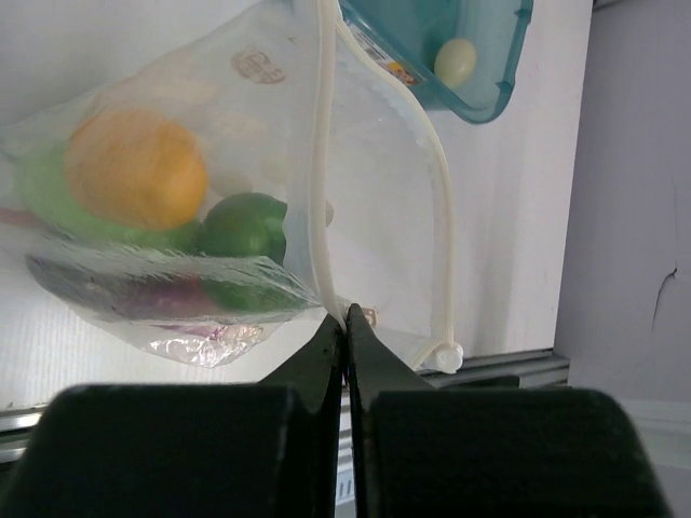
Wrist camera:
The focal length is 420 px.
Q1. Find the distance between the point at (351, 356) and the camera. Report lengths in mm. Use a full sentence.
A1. Measured from the camera, the point at (351, 356) is 98 mm away.

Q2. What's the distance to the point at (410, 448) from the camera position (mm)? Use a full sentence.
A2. From the viewpoint of this photo, the point at (410, 448) is 30 mm away.

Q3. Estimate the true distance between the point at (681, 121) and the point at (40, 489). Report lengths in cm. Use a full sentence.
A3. Measured in 3D, the distance from the point at (681, 121) to the point at (40, 489) is 96.0 cm.

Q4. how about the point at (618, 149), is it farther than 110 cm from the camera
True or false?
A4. false

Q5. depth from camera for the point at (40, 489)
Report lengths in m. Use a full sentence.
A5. In camera coordinates, the point at (40, 489) has a depth of 0.029 m.

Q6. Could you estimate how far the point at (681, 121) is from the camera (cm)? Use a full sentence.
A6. The point at (681, 121) appears at a camera distance of 71.9 cm.

